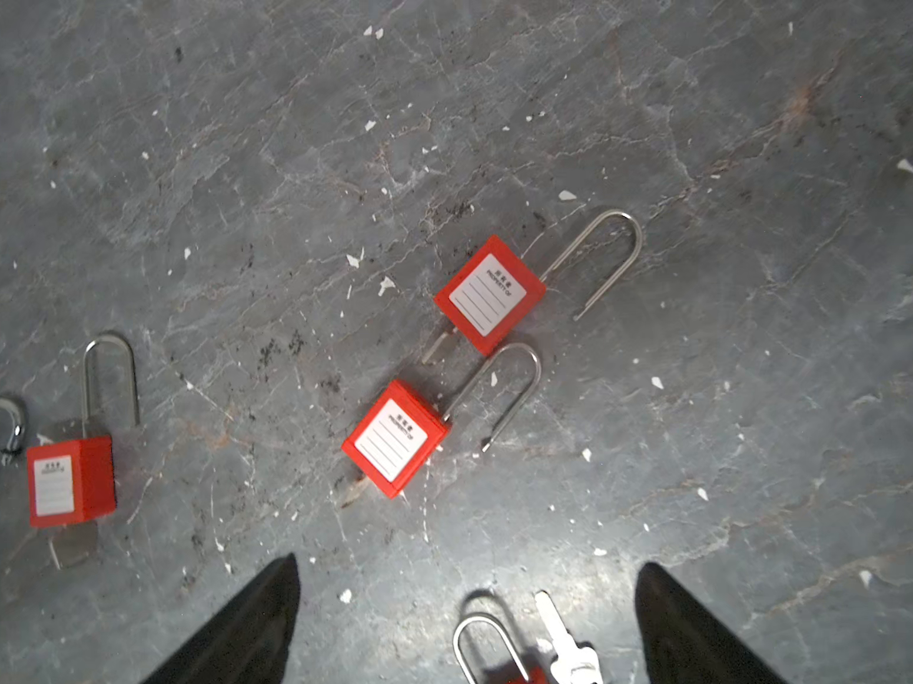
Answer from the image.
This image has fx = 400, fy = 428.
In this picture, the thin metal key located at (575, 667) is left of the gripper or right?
right
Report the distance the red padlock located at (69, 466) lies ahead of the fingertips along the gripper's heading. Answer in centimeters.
about 12.3 cm
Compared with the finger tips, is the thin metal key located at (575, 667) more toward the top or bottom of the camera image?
bottom
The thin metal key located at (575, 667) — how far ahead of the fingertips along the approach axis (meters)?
about 0.054 m
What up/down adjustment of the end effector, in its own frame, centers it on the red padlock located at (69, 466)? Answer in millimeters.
75 mm down
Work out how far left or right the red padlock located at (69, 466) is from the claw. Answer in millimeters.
233 mm to the left
